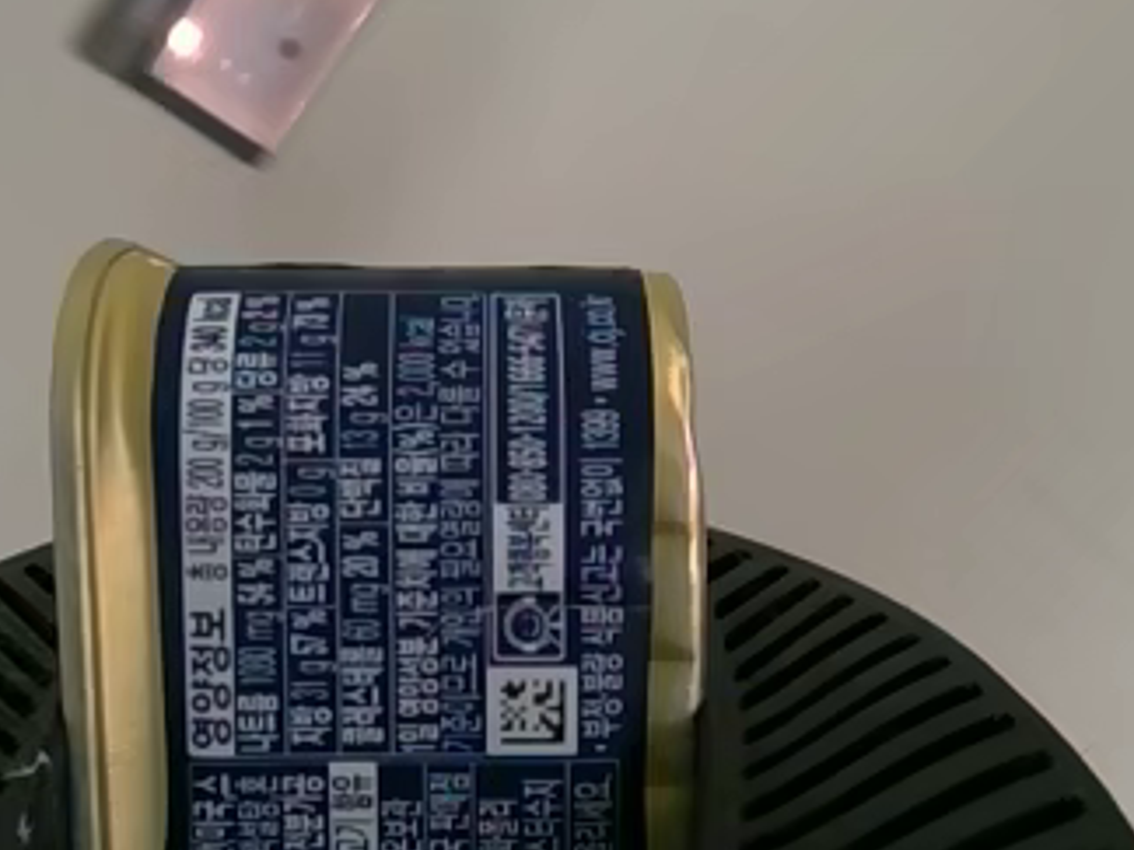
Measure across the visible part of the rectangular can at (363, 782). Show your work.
Actual span ~ 4.6 cm
Endpoints: (76, 794), (688, 770)
Apparent span = sqrt((688 - 76)**2 + (794 - 770)**2) = 612 px
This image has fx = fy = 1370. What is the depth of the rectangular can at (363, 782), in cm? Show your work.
Distance = focal length * actual span / apparent span = 1370 * 4.6 / 612 = 10.3 cm
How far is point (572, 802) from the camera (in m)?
0.105
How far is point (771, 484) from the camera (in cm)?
30.3
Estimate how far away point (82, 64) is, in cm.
31.4
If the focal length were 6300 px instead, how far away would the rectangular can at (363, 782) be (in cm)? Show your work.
Distance = focal length * actual span / apparent span = 6300 * 4.6 / 612 = 47.4 cm
